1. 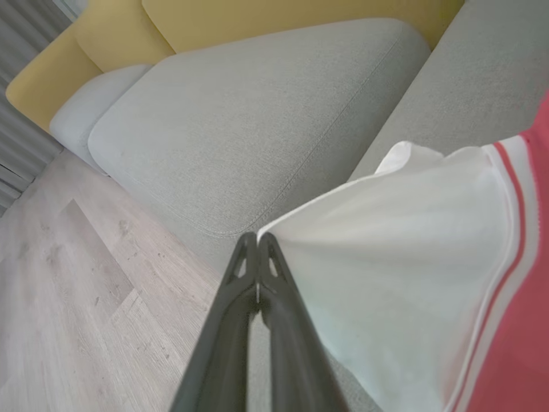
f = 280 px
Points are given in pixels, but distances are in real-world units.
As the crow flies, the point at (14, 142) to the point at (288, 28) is 2.962 m.
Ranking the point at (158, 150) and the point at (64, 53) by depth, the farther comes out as the point at (64, 53).
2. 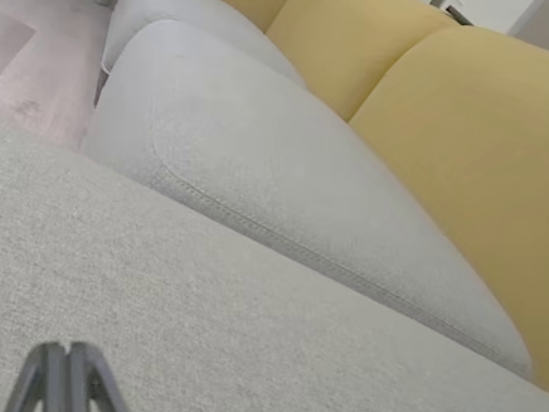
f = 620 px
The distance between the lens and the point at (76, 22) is 2.708 m.
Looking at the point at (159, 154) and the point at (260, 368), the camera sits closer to the point at (260, 368).
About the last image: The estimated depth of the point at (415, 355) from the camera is 0.438 m.
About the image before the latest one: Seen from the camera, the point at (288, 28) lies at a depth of 0.769 m.
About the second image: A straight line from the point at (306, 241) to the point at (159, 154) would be 0.179 m long.
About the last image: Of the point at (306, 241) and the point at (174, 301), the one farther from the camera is the point at (306, 241).
